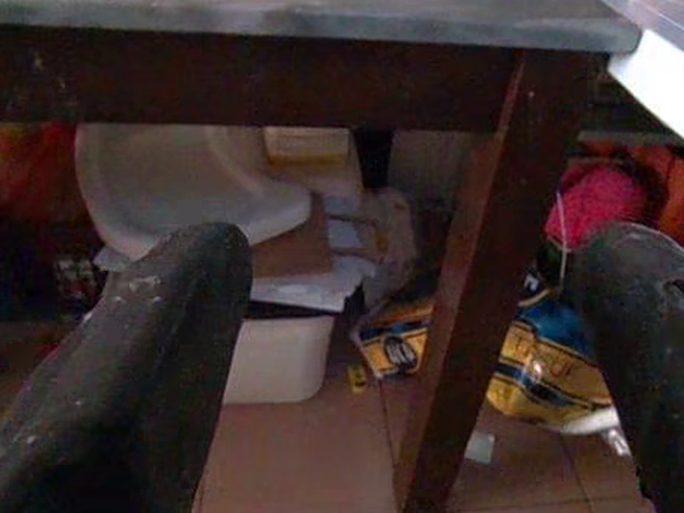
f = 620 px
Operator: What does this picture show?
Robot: It shows the cluttered space beneath a dark wooden table, with white containers, papers and a yellow and blue bag on a tiled floor, and two dark gripper fingers in the foreground.
Operator: Which one is farther, camera-wise: the surface at (502, 170) or the surface at (148, 41)? Tell me briefly.
Robot: the surface at (502, 170)
Operator: Is the surface at (651, 169) more than 0.57 metres from where the picture was taken?
Robot: yes
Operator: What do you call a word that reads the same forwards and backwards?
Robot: A palindrome
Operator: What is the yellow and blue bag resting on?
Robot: The tiled floor
Operator: Let me know the depth of the dark counter leg located at (476, 300). Report lengths in metres. Tell me briefly.
Robot: Looks like 0.563 metres.
Operator: I wonder if the surface at (513, 103) is further away from the camera than the surface at (354, 151).
Robot: no
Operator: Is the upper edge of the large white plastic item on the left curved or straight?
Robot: Curved
